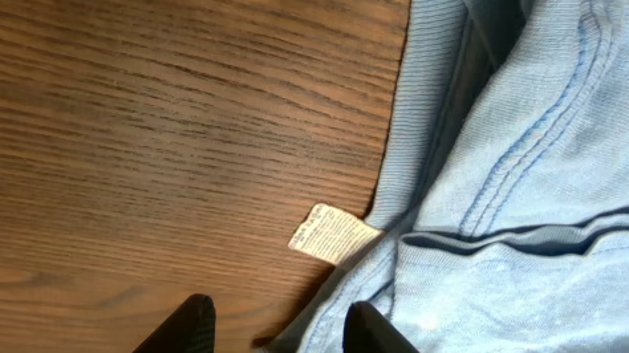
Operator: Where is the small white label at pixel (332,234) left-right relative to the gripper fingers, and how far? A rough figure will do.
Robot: 0.02 m right
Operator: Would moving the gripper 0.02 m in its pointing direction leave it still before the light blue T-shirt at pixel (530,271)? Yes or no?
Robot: yes
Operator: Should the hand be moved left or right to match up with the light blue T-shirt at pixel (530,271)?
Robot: right
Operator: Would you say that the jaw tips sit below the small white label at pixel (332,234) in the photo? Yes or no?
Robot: yes
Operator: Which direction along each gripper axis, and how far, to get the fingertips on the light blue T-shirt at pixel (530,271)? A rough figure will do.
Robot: 0.09 m right, 0.03 m down and 0.06 m forward
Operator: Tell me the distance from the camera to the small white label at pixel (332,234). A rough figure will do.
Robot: 0.17 m
